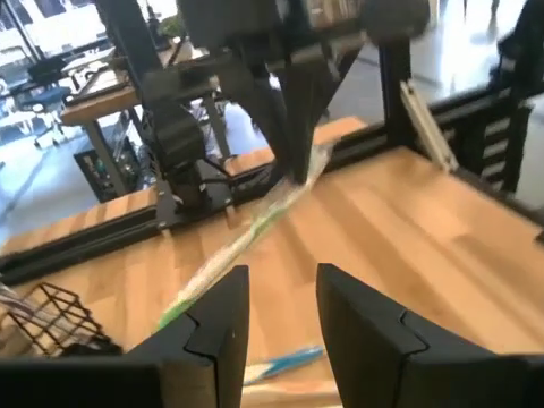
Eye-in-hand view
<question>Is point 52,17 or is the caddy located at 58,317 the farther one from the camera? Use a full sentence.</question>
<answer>Seen from the camera, of point 52,17 and the caddy located at 58,317 the further one is point 52,17.</answer>
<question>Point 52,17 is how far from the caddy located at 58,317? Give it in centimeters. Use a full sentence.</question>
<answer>The estimated distance from point 52,17 to the caddy located at 58,317 is 369.4 centimetres.</answer>
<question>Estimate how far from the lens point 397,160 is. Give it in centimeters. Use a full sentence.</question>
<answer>The estimated depth of point 397,160 from the camera is 59.5 centimetres.</answer>
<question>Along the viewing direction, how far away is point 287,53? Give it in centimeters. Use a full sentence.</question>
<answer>From the viewpoint of this photo, point 287,53 is 21.9 centimetres away.</answer>
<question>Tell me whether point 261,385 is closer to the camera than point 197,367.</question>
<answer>No</answer>
